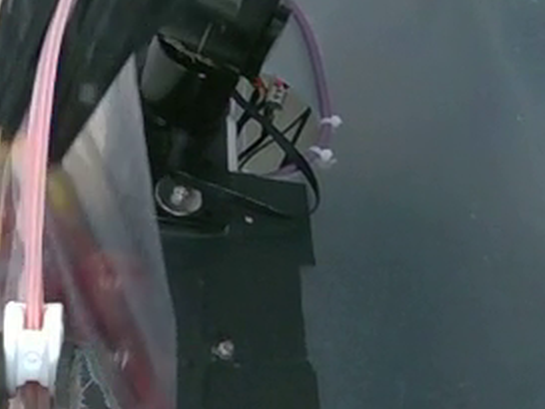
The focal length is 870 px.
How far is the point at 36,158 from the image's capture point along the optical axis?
0.440ft

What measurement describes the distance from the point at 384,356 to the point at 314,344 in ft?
0.149

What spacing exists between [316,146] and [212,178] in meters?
0.089

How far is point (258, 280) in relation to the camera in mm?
543

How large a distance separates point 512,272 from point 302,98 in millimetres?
186

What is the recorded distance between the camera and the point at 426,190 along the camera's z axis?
64.4 cm

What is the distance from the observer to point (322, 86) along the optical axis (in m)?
0.663

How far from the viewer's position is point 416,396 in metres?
0.543

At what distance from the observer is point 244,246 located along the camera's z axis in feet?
1.816

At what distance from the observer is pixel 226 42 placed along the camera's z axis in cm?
49.0

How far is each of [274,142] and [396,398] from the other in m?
0.188

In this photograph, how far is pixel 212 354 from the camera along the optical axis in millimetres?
501

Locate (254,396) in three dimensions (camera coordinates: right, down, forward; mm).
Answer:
(-11, 109, 496)

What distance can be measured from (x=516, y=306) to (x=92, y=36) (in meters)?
0.518

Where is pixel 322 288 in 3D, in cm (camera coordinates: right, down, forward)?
(2.9, 5.3, 56.1)

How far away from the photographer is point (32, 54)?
138 millimetres

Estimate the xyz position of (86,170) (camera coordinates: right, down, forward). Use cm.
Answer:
(-3.2, -0.6, 14.8)
